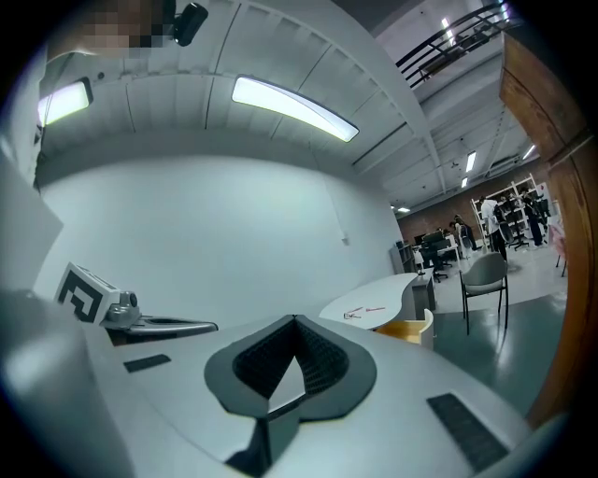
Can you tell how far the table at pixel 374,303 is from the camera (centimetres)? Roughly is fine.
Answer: approx. 84 centimetres
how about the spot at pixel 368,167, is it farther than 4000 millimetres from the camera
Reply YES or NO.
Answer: NO
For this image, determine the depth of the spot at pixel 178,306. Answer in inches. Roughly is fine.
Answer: approx. 25 inches
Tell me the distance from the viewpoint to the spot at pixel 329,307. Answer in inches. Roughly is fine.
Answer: approx. 41 inches
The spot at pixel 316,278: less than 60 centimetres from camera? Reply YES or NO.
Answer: NO
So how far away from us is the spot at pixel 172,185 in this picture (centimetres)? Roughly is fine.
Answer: approx. 75 centimetres
